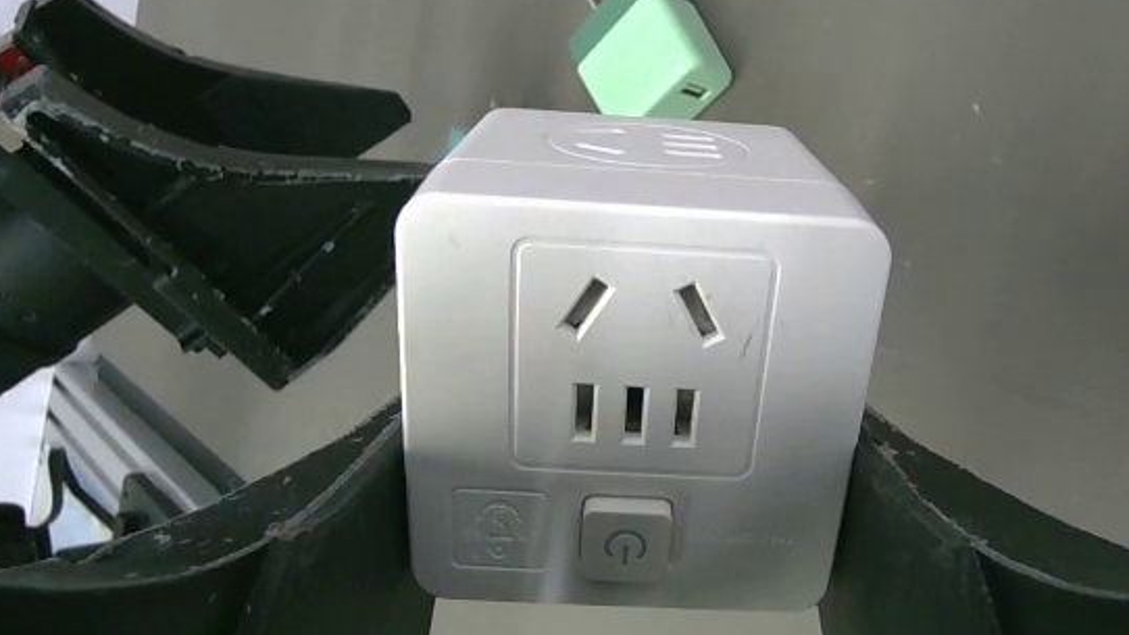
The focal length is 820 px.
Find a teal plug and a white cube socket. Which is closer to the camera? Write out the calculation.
Teal plug: pixel (644, 53), depth ≈ 26.2 cm
White cube socket: pixel (640, 302), depth ≈ 9.5 cm
Depths: 9.5 < 26.2
Answer: white cube socket
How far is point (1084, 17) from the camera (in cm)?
20.4
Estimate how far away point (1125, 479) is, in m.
0.19
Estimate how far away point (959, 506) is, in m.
0.09
